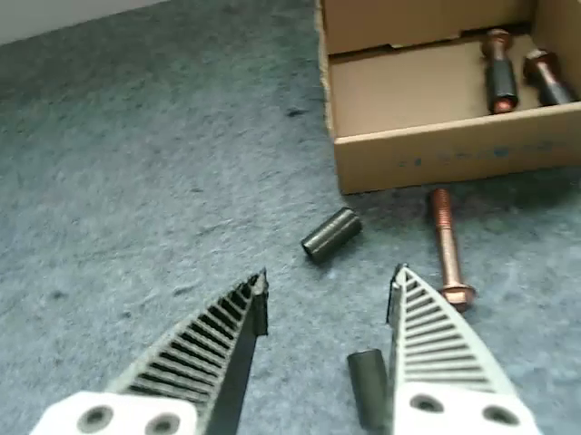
The real width of the loose sleeve seen at column 331, row 234 is roughly 1.7 cm.
Measured from the camera, the loose sleeve seen at column 331, row 234 is 23.4 cm away.
By my estimate, the bolt seen at column 448, row 250 is 22.2 cm from the camera.
The distance separating the bolt seen at column 448, row 250 and the loose sleeve seen at column 331, row 234 is roughly 6.3 cm.
End to end, the loose sleeve seen at column 331, row 234 spans about 3.7 cm.
